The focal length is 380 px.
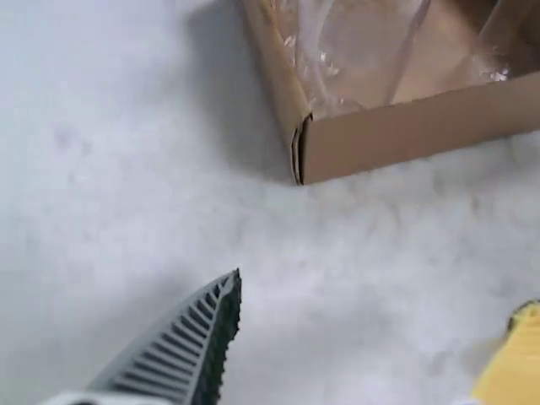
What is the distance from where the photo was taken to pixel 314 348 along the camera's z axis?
0.17 metres

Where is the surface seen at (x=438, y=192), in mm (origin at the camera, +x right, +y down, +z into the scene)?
(83, -6, 190)

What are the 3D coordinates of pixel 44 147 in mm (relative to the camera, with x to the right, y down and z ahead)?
(-126, -31, 213)

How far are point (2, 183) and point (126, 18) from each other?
127mm

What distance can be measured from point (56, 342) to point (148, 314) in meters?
0.04

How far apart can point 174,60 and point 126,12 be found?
53 mm

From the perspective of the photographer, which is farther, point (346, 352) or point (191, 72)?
point (191, 72)

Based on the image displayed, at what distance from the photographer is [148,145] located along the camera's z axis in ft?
0.70

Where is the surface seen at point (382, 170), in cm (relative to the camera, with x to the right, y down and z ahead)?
(5.8, -1.8, 19.8)

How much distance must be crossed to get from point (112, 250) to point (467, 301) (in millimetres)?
168

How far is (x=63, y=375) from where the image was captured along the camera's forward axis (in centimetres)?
16.6

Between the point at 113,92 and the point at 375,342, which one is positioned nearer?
the point at 375,342

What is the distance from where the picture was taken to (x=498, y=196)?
0.603 ft

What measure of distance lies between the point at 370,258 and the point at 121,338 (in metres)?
0.12

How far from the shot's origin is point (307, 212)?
19.0cm

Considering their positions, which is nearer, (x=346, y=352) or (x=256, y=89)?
(x=346, y=352)

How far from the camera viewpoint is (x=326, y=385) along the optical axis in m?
0.16

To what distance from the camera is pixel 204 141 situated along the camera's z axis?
0.21 meters

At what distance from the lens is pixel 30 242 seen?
19.4 centimetres

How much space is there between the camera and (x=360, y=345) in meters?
0.16

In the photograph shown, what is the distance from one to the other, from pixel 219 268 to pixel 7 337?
0.10 metres
